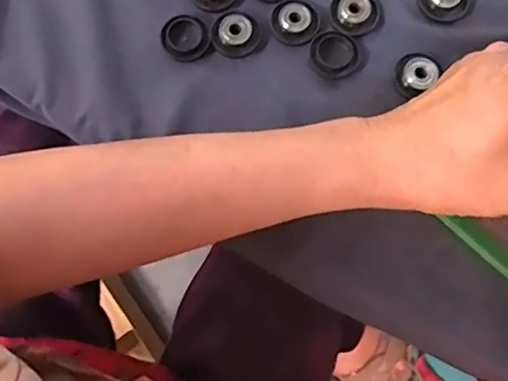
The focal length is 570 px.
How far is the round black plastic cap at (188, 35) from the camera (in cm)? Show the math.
Edges: (160, 38), (209, 38)
Physical size: about 3.3 cm
Size in the image = 209 - 160 = 49 px
Distance from the camera = focal length * physical size / size in the image = 570 * 3.3 / 49 = 38.4 cm
